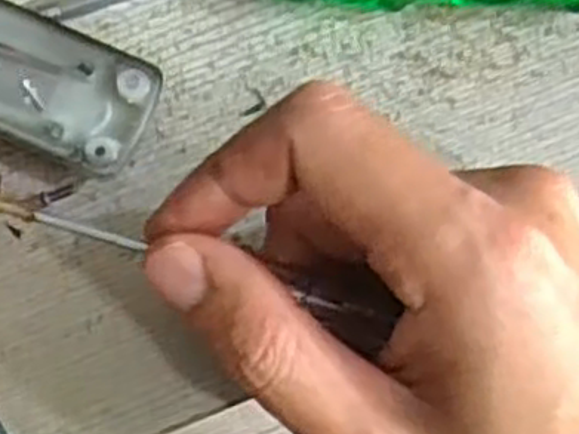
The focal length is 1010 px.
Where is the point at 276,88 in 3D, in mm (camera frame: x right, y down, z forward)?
(-4, -36, 290)

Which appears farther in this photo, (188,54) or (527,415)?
(188,54)

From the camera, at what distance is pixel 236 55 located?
0.957ft

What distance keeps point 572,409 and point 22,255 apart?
0.500 feet

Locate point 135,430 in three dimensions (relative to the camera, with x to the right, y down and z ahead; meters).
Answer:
(-0.041, 0.057, 0.266)

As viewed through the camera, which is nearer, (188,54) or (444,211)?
(444,211)

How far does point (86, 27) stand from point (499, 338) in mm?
159

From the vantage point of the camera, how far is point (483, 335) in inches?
7.65

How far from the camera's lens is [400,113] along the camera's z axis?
0.289m

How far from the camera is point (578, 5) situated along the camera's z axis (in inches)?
11.26

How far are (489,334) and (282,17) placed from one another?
13.4 cm

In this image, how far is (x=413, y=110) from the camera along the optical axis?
289 mm

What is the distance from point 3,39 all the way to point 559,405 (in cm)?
18.1

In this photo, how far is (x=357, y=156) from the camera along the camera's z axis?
0.199 m

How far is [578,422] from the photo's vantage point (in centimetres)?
20.1

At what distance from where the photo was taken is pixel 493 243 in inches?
7.59

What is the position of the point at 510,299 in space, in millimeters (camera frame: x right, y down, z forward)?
(41, 16, 192)

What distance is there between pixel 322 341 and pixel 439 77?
0.106 m

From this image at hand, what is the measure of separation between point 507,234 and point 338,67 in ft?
0.363

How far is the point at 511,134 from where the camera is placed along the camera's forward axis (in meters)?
0.288
